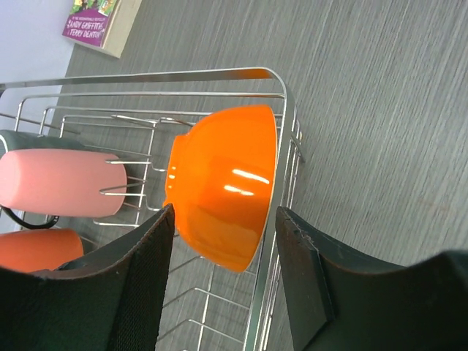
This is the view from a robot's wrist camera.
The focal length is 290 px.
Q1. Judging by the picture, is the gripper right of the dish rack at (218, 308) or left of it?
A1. Right

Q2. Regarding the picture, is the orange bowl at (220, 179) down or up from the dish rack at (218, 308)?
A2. Up

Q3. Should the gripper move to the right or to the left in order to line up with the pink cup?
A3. Left

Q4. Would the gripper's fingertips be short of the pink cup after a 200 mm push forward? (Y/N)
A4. N

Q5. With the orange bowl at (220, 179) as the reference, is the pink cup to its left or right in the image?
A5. Left

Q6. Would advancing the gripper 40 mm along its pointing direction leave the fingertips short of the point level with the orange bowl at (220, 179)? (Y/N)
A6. N

